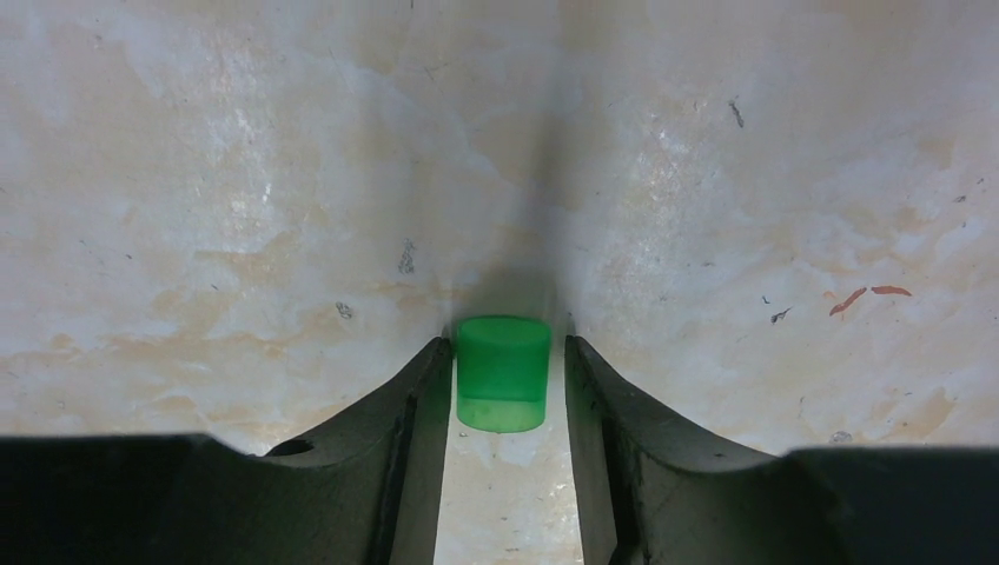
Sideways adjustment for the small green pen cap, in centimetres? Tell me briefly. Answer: Approximately 0.1 centimetres to the left.
